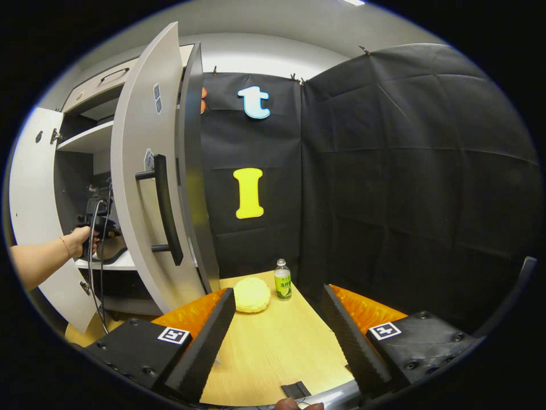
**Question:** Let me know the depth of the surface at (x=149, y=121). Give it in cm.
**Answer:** The surface at (x=149, y=121) sits about 18.7 cm away.

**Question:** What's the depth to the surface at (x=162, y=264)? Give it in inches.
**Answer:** Its depth is about 8.0 in.

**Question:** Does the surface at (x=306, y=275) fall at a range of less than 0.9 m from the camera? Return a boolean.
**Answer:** false

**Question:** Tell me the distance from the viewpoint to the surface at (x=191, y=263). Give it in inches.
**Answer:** Estimated at 15.1 in.

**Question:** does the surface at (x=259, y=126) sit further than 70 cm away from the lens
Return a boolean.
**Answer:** true

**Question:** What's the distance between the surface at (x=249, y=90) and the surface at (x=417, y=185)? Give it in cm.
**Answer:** Straight line: 109.5 cm.

